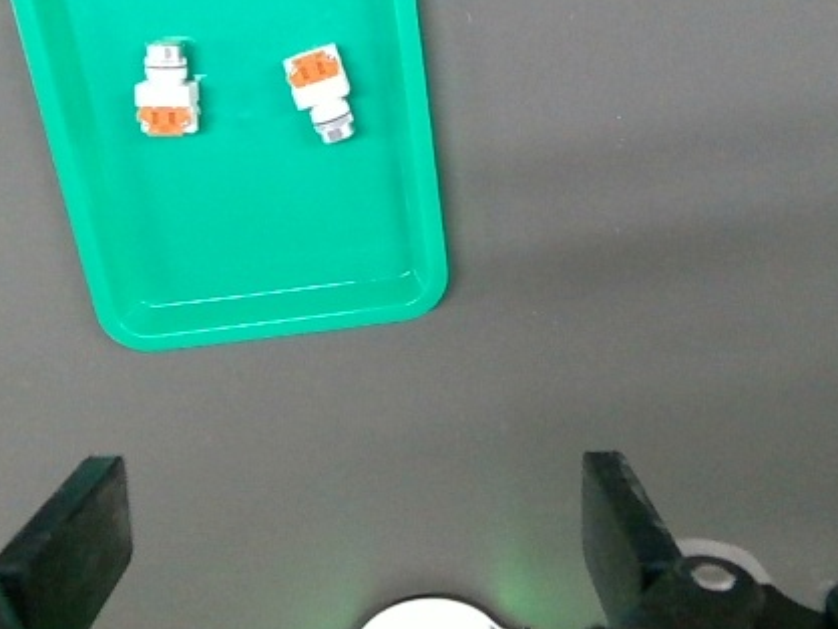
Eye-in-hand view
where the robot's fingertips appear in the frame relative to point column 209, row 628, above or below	above
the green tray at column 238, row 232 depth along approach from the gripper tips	43 cm
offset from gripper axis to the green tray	12 cm to the left, 1 cm up
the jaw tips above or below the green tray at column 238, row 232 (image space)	below
